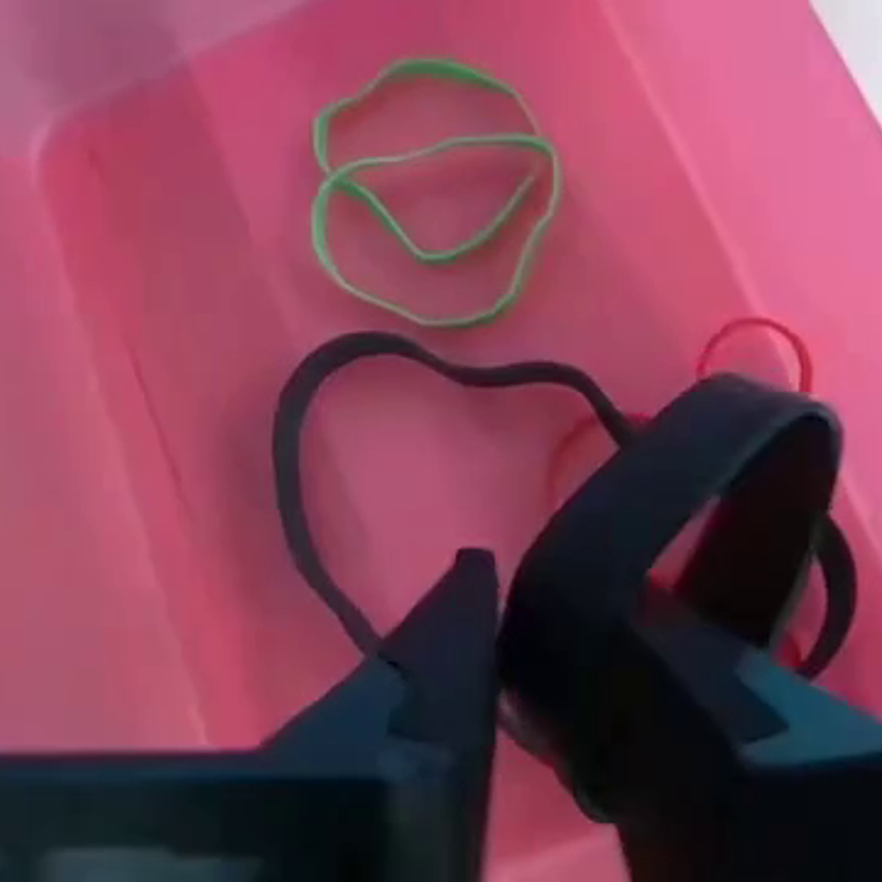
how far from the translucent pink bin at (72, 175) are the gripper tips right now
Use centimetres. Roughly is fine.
roughly 20cm

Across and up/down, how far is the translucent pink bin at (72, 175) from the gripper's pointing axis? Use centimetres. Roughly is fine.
left: 13cm / up: 5cm

